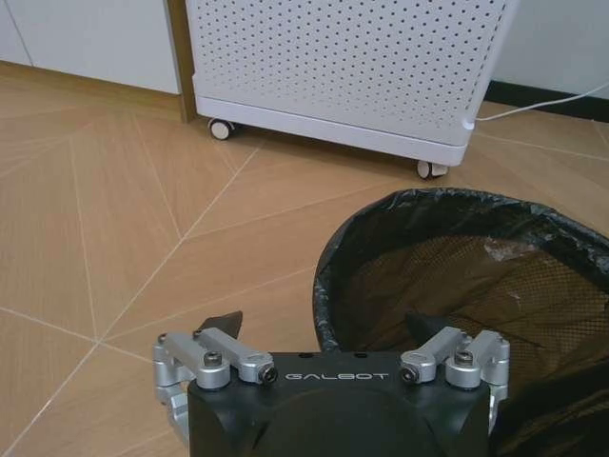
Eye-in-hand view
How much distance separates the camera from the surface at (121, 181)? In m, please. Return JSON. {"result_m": 0.720}
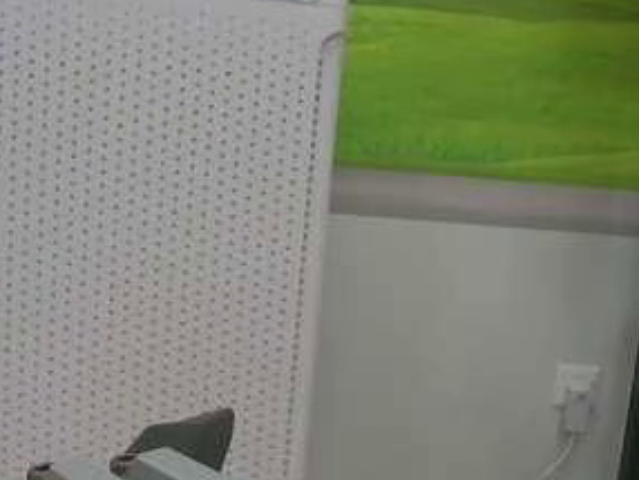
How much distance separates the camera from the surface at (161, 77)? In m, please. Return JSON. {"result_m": 1.032}
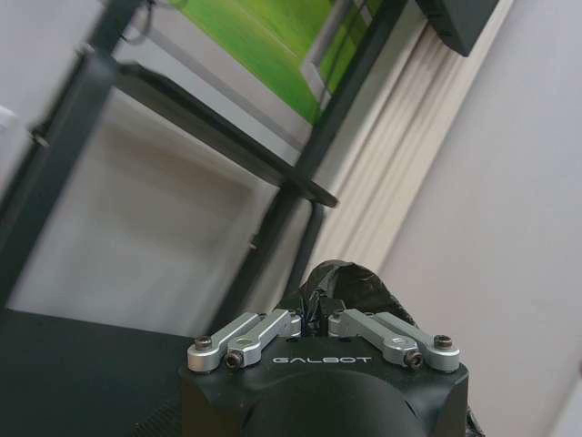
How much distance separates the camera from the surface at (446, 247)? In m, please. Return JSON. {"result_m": 1.122}
